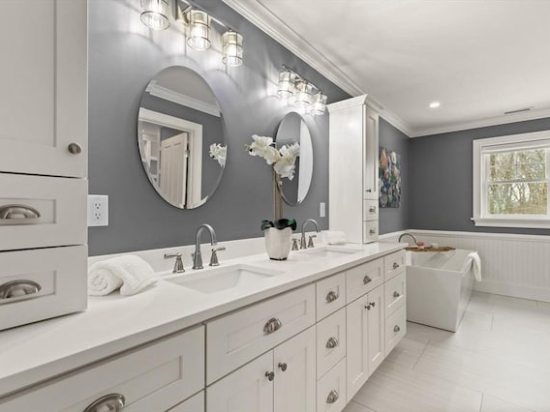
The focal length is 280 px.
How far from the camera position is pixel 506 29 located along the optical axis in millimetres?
2186

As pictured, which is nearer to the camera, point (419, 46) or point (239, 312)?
point (239, 312)

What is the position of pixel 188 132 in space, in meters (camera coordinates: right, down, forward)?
(-0.46, -0.38, 1.46)

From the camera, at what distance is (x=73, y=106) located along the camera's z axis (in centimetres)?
77

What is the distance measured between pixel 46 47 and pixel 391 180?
4018 mm

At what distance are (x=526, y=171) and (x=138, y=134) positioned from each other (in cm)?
502

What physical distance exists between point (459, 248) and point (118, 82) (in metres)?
4.99

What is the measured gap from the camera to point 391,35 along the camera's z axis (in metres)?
2.21

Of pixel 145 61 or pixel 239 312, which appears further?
pixel 145 61

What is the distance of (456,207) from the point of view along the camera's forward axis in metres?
4.57

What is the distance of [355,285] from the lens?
1644 mm

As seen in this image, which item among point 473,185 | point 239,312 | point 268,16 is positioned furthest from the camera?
point 473,185

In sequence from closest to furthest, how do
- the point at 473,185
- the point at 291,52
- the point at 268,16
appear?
the point at 268,16 → the point at 291,52 → the point at 473,185

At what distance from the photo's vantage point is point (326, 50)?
2.38 m

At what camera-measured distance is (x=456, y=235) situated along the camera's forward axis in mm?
4541

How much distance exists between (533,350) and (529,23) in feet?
8.64

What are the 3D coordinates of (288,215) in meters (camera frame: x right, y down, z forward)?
(0.10, 0.07, 2.22)

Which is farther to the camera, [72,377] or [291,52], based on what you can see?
[291,52]

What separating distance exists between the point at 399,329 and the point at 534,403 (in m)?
0.83

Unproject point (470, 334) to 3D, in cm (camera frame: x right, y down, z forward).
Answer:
(191, 126, 287)

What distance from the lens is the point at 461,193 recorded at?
4.53 m

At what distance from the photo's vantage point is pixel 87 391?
0.57 metres

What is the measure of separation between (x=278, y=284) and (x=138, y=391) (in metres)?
0.55
